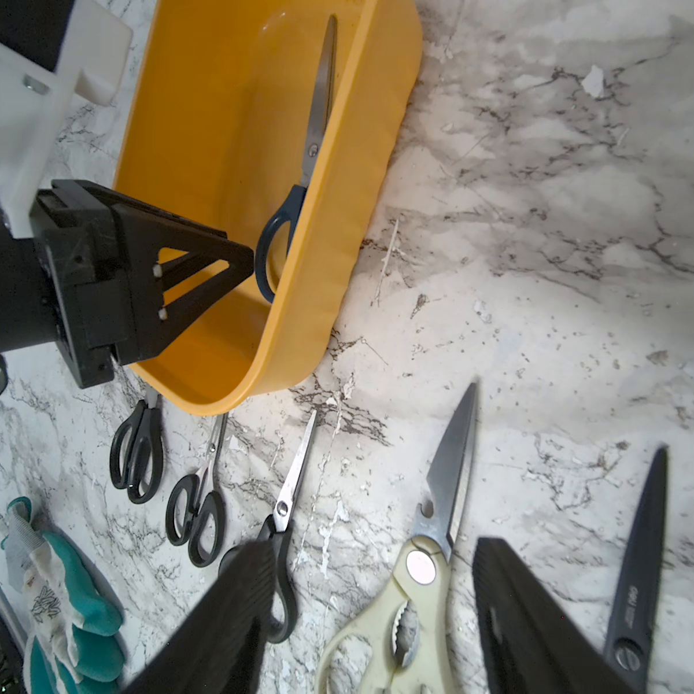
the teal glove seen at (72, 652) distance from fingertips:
38.3 cm
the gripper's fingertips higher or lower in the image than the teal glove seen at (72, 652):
higher
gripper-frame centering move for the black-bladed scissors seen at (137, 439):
left 18.5 cm, down 11.9 cm
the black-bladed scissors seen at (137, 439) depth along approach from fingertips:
18.8 cm
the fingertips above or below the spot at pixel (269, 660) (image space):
above
